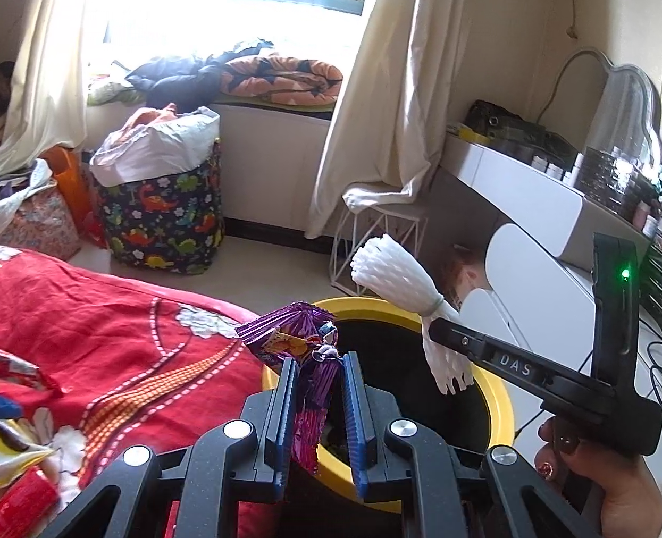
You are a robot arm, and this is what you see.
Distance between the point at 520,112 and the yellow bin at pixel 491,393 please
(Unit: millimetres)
1495 mm or so.
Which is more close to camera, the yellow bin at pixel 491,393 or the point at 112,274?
The yellow bin at pixel 491,393 is closer to the camera.
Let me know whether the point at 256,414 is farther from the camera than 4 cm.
yes
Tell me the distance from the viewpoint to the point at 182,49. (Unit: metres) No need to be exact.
Approximately 1.30 m.
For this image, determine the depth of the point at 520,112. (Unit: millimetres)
The point at 520,112 sits about 1262 mm away.
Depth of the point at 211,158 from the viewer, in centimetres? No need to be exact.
About 114 cm.
